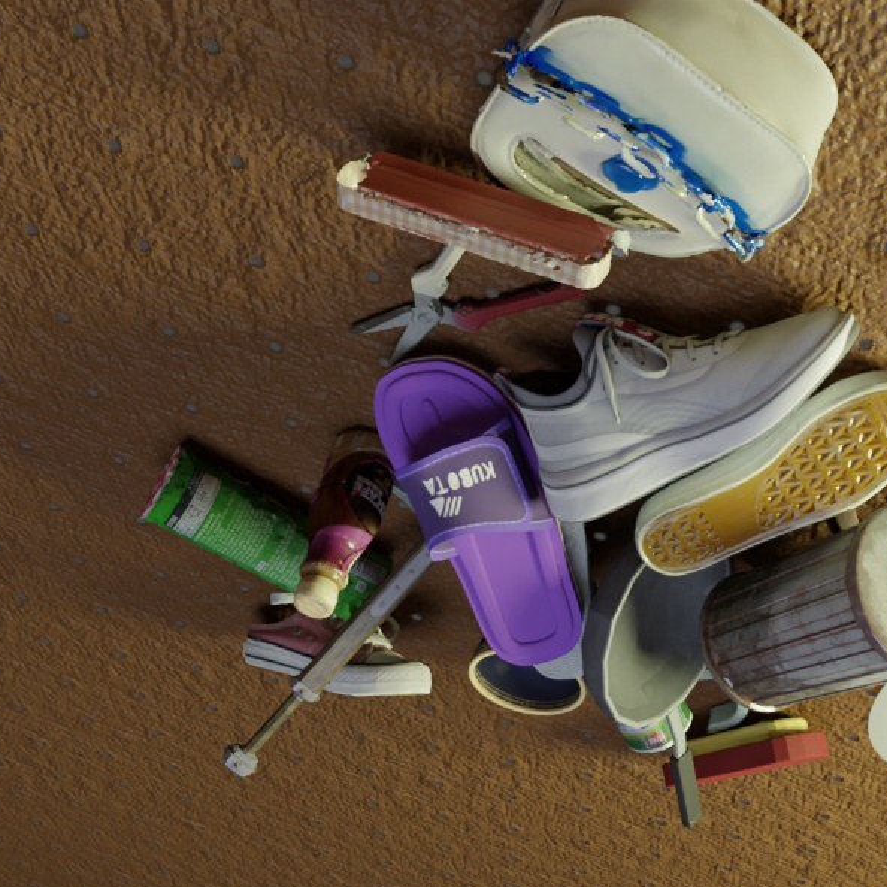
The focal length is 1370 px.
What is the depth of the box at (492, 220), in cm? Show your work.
Edge pixels: (337, 171), (610, 261)
Actual size across the line of sight ≈ 18.1 cm
Size in pixels = √((610 − 337)² + (261 − 171)²) = 287 px
Depth = focal length × actual size ÷ size in pixels = 1370 × 18.1 ÷ 287 = 86.4 cm
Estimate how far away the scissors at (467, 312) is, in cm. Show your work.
Edge pixels: (381, 362), (588, 288)
Actual size across the line of sight ≈ 15.6 cm
Size in pixels = √((588 − 381)² + (362 − 288)²) = 220 px
Depth = focal length × actual size ÷ size in pixels = 1370 × 15.6 ÷ 220 = 97.1 cm
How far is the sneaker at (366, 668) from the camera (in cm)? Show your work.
Edge pixels: (249, 627), (429, 693)
Actual size across the line of sight ≈ 18.5 cm
Size in pixels = √((429 − 249)² + (693 − 627)²) = 192 px
Depth = focal length × actual size ÷ size in pixels = 1370 × 18.5 ÷ 192 = 132.0 cm
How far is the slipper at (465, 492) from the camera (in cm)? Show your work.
Edge pixels: (426, 357), (535, 665)
Actual size across the line of sight ≈ 24.9 cm
Size in pixels = √((535 − 426)² + (665 − 357)²) = 327 px
Depth = focal length × actual size ÷ size in pixels = 1370 × 24.9 ÷ 327 = 104.3 cm
